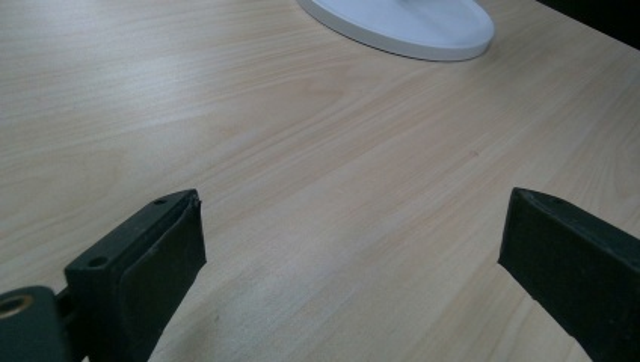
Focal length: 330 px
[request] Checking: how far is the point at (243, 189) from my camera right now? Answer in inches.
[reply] 6.2 inches
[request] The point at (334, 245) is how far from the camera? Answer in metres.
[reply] 0.148 metres
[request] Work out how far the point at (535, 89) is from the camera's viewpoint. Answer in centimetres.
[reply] 28.2 centimetres
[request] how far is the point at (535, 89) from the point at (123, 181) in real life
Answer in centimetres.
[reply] 31.7 centimetres
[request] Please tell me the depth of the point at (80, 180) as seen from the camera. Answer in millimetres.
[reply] 143 millimetres
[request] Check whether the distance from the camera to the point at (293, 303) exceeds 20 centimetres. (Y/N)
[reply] N
